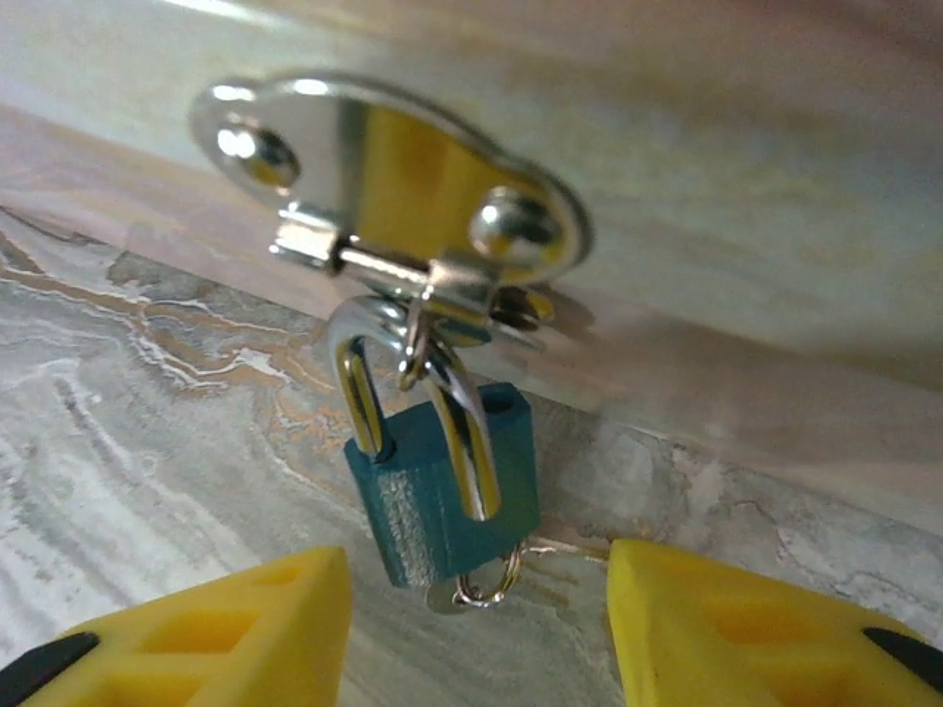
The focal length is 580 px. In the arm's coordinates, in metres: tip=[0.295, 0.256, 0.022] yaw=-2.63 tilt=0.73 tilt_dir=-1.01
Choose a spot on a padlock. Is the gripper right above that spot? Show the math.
Padlock: pixel (442, 494)
Going straight down, the gripper lands at: (480, 571)
Gap right in the picture ~ -0.005 m
Gap up in the picture ~ 0.012 m
Picture right, in the arm's axes = (cos(yaw), sin(yaw)) = (cos(-2.63), sin(-2.63)) = (-0.872, -0.490)
Picture up, in the arm's axes = (-sin(yaw), cos(yaw)) = (0.490, -0.872)
Move = gap right * picture right + gap up * picture up = -0.005 * (-0.872, -0.490) + 0.012 * (0.490, -0.872) = (0.010, -0.008) m
Target = tip + move = (0.295, 0.256) + (0.010, -0.008) = (0.305, 0.248) m
Length of the move = sqrt(0.010**2 + (-0.008)**2) = 0.013 m
Lined up (within 0.02 m)? 0.013 < 0.02, so yes
